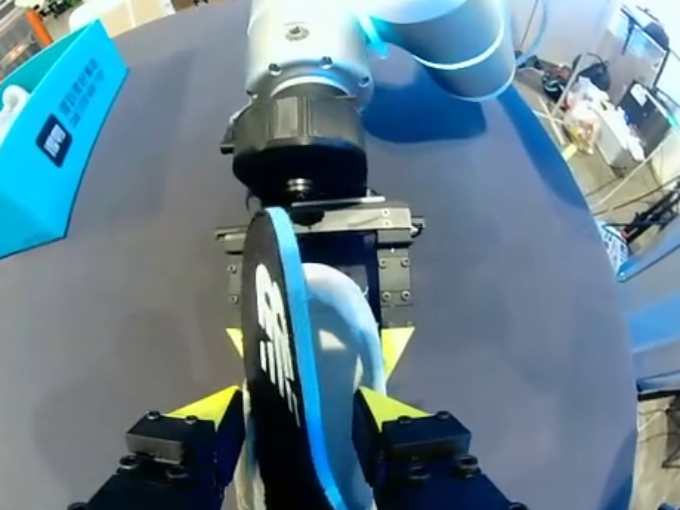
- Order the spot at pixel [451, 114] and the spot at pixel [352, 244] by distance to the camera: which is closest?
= spot at pixel [352, 244]
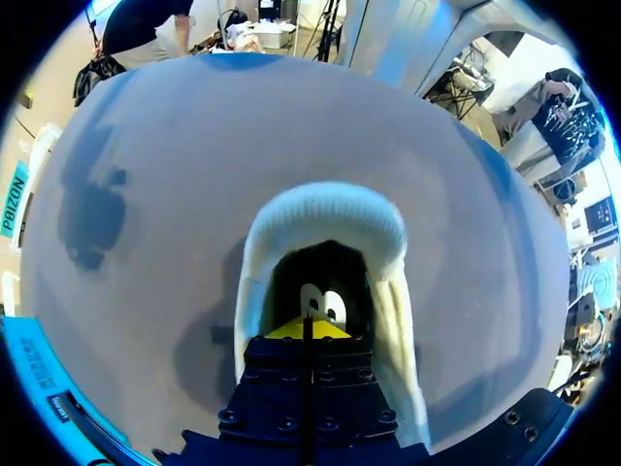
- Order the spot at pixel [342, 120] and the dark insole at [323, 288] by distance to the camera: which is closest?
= dark insole at [323, 288]
